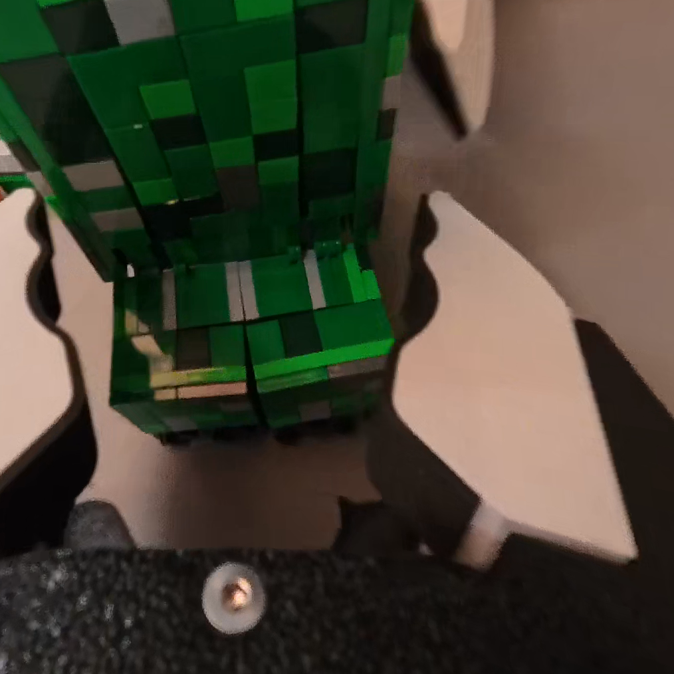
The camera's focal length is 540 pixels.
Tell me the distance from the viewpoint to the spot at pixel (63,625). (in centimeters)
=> Approximately 5 cm.
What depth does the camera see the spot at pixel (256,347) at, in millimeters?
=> Roughly 124 mm from the viewpoint.
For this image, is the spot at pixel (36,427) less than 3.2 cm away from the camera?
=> no
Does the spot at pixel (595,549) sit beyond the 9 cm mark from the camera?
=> no
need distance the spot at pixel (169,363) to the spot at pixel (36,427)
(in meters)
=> ~0.06 m
